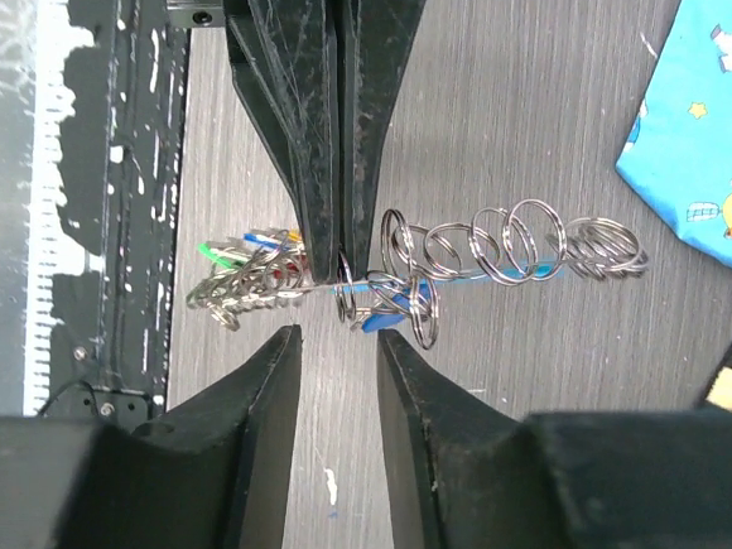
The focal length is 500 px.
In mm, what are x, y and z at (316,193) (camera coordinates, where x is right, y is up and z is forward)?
(-13, 21, 129)

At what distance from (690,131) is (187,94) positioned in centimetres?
40.4

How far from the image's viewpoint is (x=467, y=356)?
16.64 inches

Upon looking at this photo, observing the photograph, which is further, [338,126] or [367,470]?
[367,470]

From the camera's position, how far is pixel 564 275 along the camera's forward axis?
417 mm

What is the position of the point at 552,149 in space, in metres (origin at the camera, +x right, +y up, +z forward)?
(0.152, 0.102, 0.412)

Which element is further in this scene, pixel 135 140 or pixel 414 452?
pixel 135 140

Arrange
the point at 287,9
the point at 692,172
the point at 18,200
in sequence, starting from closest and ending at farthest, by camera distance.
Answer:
the point at 287,9 → the point at 692,172 → the point at 18,200

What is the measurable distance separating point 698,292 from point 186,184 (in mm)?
437

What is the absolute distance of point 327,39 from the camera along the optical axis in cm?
11.1

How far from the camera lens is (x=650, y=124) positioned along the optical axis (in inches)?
15.52

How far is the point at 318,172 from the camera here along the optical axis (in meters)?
0.126

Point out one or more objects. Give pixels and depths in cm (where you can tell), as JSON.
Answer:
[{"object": "keyring", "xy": [504, 241]}, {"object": "keys", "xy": [241, 280], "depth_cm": 17.4}]

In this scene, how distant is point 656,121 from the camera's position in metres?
0.394

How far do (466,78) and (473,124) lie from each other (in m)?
0.037

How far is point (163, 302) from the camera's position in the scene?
422mm

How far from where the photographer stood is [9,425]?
3.3cm

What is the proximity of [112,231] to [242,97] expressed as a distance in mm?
316
